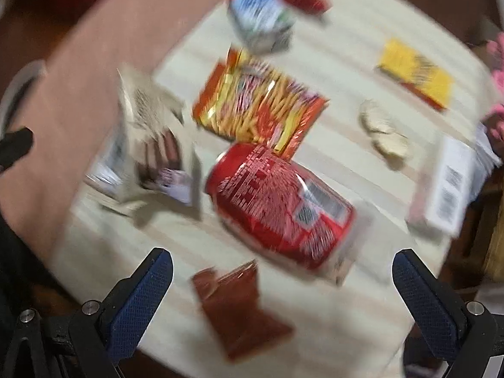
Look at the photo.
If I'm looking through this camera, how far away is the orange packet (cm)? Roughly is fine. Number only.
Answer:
22
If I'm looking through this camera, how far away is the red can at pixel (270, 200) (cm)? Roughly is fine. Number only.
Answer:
17
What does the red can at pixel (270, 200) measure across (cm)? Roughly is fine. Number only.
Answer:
7
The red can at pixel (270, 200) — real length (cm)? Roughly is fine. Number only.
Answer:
10
